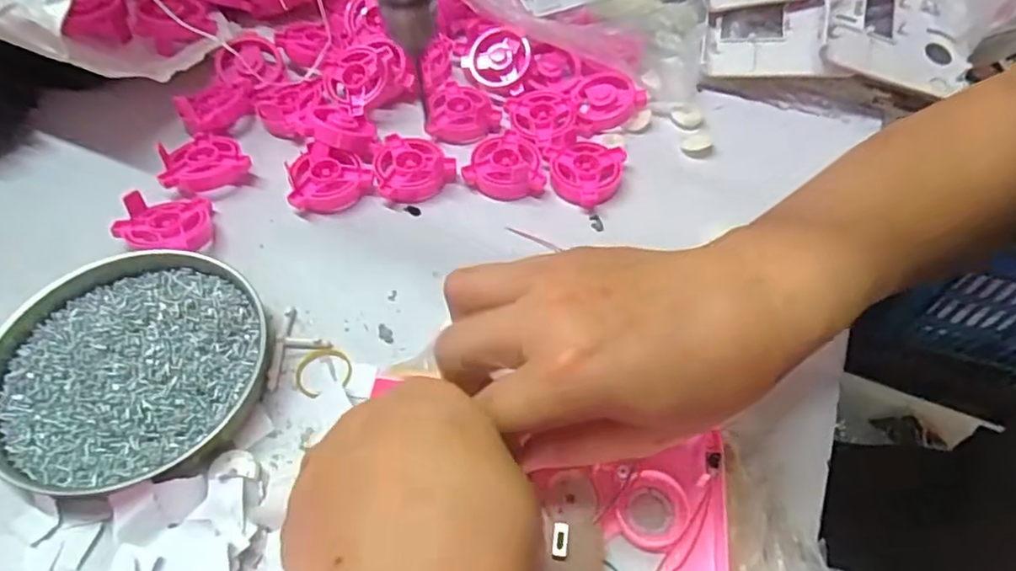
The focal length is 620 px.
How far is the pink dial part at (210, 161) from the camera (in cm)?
41.7
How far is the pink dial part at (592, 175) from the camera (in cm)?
42.0
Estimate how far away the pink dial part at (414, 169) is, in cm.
41.9
